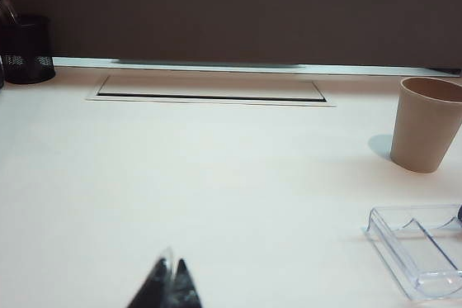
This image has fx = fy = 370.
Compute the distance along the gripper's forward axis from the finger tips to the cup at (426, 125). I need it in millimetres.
281 mm.

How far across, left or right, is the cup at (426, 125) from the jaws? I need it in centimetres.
Right: 23.6 cm.

